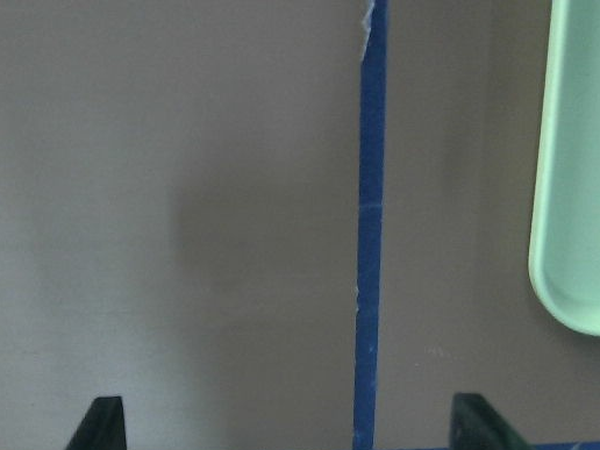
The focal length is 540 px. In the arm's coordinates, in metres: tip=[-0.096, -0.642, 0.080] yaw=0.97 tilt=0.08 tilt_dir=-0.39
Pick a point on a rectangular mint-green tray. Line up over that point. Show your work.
Rectangular mint-green tray: at (570, 235)
Going straight down, the gripper lands at: (275, 317)
Offset right in the image ≈ 0.119 m
Offset up in the image ≈ 0.035 m
Image right, in the arm's axes = (cos(yaw), sin(yaw)) = (cos(0.97), sin(0.97)) = (0.565, 0.825)
Image up, in the arm's axes = (-sin(yaw), cos(yaw)) = (-0.825, 0.565)
Move = offset right × image right + offset up × image up = 0.119 × (0.565, 0.825) + 0.035 × (-0.825, 0.565) = (0.038, 0.118) m
Target = tip + move = (-0.096, -0.642) + (0.038, 0.118) = (-0.058, -0.524) m
Distance to move = √(0.038² + 0.118²) = 0.124 m
Lined up to begin with (within 0.02 m)? 0.124 ≥ 0.02, so no
